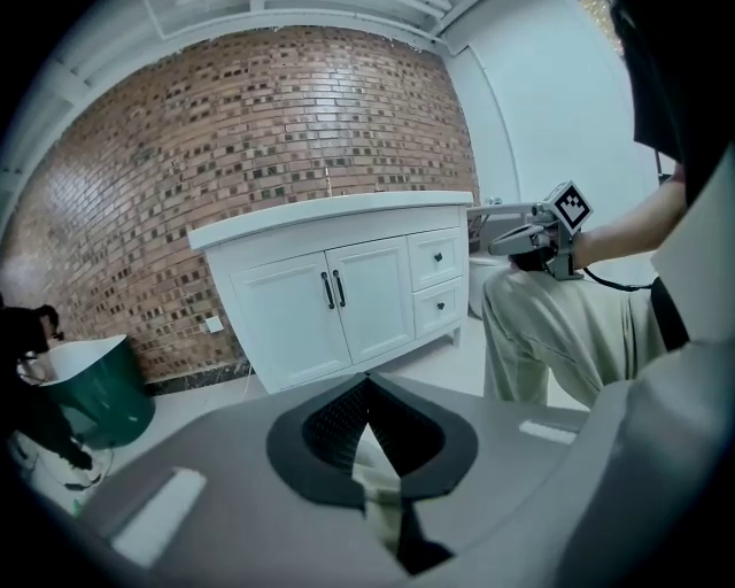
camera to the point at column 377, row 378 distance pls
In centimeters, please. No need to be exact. 10 centimeters
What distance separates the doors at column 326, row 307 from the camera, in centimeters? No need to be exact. 55 centimeters
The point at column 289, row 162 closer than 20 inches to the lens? No
